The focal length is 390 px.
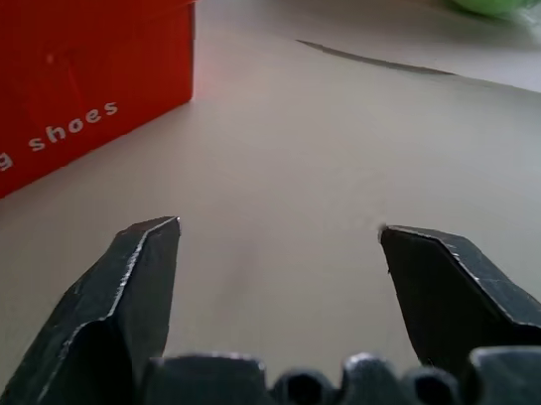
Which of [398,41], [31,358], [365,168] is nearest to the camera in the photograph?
[31,358]

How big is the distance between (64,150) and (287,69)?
0.447 feet

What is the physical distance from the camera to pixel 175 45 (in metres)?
0.180

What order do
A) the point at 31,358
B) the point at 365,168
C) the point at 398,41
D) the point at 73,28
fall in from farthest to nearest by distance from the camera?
the point at 398,41 > the point at 365,168 > the point at 73,28 > the point at 31,358

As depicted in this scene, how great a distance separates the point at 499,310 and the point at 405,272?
0.029 meters

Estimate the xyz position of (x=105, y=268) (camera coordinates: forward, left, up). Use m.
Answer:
(0.068, 0.029, -0.012)

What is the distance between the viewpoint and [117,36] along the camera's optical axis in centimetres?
15.4

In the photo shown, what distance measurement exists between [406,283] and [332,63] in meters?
0.193

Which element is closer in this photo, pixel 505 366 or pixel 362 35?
pixel 505 366

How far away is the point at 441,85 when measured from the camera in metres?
0.248

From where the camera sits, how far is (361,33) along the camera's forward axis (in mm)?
280

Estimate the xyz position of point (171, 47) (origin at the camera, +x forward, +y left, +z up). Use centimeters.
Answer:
(17.9, 4.6, 7.1)

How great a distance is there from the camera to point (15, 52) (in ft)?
0.422

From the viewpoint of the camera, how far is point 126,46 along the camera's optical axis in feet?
0.527

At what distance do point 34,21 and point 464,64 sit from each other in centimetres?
25.3

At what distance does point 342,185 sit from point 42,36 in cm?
13.5

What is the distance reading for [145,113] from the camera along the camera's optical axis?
19.5cm

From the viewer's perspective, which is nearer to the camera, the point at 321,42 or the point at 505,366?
the point at 505,366

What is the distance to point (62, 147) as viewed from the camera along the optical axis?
0.557 ft

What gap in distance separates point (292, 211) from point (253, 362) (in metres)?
0.115

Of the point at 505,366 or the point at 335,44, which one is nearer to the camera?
the point at 505,366

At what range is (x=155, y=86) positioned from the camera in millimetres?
188

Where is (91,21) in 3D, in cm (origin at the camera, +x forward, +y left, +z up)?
(14.2, 6.6, 6.7)
